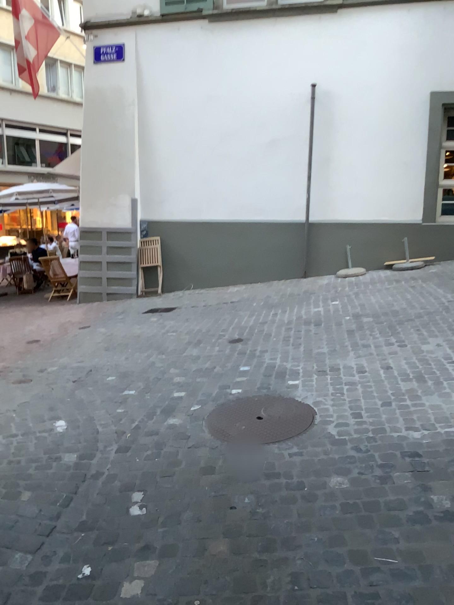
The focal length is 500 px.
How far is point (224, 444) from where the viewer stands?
289 cm

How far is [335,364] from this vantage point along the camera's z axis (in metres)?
3.99

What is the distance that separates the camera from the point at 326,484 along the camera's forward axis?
7.83ft

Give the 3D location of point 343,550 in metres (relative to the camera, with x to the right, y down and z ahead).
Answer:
(0.45, 0.98, 1.94)

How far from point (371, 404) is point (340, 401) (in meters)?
0.20

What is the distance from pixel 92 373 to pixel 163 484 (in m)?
2.08

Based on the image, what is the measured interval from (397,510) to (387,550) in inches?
10.3

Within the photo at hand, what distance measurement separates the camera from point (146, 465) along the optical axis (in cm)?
272

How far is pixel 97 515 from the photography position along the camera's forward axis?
2.31 metres

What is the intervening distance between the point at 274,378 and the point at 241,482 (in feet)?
4.76

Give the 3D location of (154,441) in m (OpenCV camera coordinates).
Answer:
(-0.43, 0.87, 2.99)

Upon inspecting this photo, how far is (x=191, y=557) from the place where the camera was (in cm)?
199

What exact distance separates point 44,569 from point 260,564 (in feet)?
2.81

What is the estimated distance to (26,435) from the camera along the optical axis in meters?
3.11

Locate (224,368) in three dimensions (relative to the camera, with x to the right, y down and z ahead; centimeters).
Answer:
(-1, 61, 422)

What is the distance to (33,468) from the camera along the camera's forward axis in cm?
270

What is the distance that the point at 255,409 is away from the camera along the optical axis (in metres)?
3.35

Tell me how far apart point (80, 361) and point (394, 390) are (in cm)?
291
